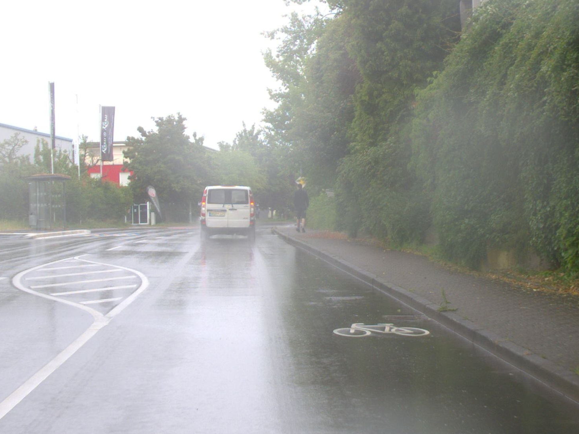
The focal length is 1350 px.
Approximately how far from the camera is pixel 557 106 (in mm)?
17076

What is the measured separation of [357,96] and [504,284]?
22571 millimetres

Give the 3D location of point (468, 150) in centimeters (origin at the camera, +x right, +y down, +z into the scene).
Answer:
(334, -124, 2520)

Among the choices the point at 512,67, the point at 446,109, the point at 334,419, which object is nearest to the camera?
the point at 334,419

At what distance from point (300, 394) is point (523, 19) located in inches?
445

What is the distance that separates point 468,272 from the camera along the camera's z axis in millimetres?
21383

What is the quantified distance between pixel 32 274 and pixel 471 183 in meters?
7.79

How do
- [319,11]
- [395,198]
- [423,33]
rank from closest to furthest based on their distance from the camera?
[395,198] < [423,33] < [319,11]

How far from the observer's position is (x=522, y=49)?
1867cm

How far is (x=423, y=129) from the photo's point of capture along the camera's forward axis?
1229 inches

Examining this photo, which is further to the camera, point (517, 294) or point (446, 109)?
point (446, 109)

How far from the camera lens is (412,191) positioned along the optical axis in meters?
31.0

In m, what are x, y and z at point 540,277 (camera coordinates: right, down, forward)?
(3.47, 0.82, 18.67)

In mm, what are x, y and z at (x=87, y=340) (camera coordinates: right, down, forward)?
(-1980, 1197, 13277)

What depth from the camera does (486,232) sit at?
21.3m

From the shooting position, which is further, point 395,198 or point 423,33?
point 423,33

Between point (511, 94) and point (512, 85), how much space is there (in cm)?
13

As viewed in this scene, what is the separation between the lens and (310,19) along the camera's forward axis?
58548 mm

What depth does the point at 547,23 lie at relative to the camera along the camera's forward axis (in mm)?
17311

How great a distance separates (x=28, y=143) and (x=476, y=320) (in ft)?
180

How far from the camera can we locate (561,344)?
11.8 meters

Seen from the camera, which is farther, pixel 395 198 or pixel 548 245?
pixel 395 198

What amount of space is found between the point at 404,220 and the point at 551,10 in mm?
13052
